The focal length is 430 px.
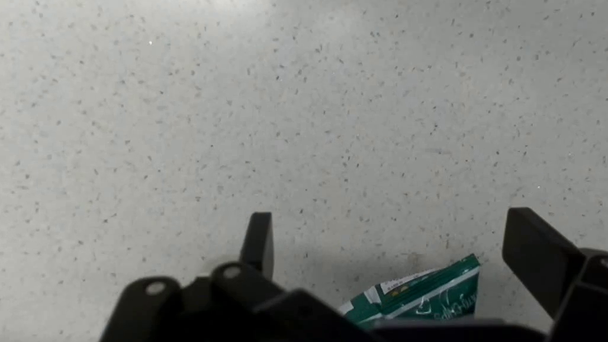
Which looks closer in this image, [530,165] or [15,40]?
[15,40]

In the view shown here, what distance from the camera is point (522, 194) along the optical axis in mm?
274

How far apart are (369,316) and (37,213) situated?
0.198 m

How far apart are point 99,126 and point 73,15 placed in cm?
6.1

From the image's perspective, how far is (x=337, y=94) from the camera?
0.845 feet

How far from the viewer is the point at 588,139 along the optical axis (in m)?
0.274

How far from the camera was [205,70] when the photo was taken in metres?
0.249

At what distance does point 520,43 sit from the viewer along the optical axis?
0.871 feet

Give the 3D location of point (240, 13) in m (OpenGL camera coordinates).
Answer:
(-0.036, 0.089, -0.249)

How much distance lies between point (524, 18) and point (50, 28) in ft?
0.895

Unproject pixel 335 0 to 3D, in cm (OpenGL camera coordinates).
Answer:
(1.8, 9.8, -25.3)

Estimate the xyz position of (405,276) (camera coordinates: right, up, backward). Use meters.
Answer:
(0.063, -0.066, -0.269)

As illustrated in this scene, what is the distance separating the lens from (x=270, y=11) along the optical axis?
0.820 feet

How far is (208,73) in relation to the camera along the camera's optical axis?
0.250 m

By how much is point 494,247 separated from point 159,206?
0.683ft

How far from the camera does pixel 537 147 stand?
0.891 feet

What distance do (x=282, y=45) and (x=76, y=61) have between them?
0.374ft

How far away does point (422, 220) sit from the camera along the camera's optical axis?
269 millimetres

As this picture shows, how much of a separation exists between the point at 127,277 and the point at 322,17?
0.624 ft
